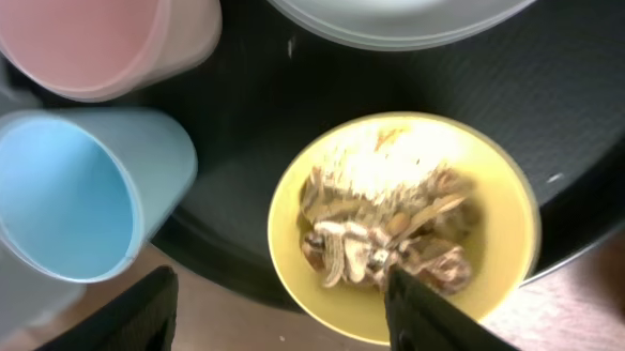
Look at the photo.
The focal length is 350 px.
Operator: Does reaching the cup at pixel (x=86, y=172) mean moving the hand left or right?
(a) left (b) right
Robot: (a) left
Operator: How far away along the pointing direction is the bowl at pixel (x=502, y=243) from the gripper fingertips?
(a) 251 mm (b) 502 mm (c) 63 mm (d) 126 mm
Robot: (c) 63 mm
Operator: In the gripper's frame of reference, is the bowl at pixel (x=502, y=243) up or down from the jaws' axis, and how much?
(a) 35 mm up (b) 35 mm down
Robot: (b) 35 mm down
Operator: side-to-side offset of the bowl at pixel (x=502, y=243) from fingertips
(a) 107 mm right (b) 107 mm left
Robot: (a) 107 mm right
